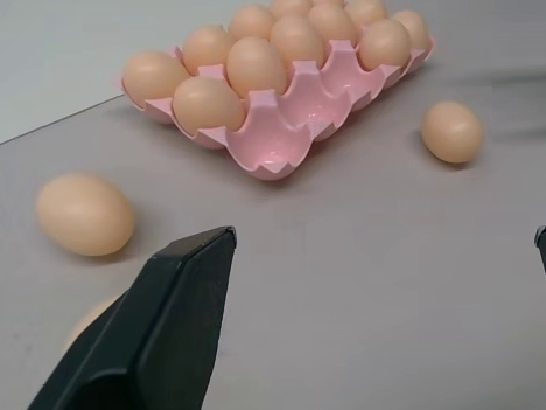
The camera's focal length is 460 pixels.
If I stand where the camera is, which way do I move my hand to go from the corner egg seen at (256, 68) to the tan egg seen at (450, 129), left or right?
Right

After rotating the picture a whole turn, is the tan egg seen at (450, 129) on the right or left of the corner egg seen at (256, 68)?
Right

